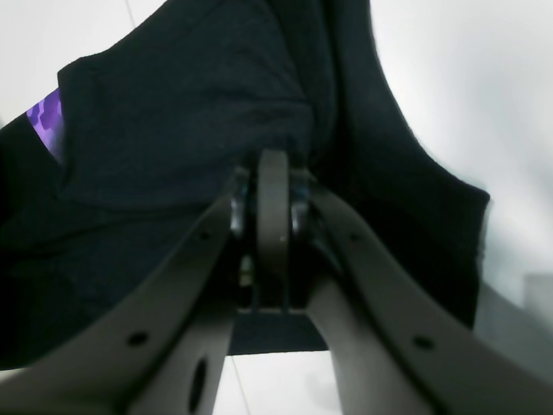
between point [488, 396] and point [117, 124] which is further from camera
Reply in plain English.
That would be point [117, 124].
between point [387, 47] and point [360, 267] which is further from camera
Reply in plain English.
That would be point [387, 47].
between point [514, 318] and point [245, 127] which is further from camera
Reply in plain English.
That would be point [245, 127].
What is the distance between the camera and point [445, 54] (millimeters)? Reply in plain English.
Depth: 157 mm.
